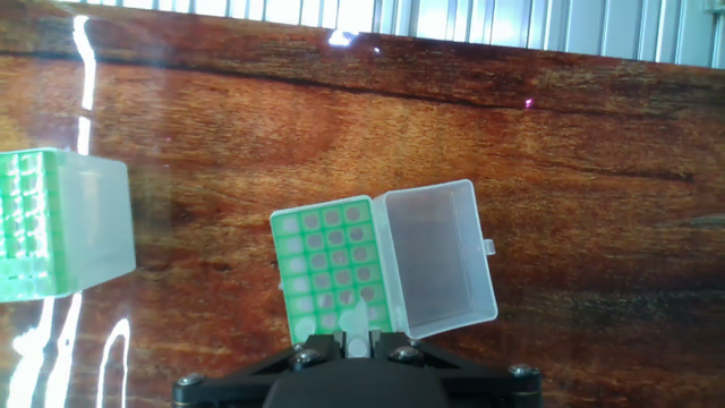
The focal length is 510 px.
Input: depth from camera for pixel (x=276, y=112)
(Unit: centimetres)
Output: 55.6 cm.
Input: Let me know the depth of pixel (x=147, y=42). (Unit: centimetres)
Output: 55.8 cm.
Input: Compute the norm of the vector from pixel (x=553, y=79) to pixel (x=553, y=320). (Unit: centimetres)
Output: 25.8 cm.
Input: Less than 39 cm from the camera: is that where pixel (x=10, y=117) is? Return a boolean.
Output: False
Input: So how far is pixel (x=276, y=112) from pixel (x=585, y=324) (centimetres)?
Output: 40.4 cm.
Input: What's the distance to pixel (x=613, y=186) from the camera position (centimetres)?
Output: 55.2 cm.
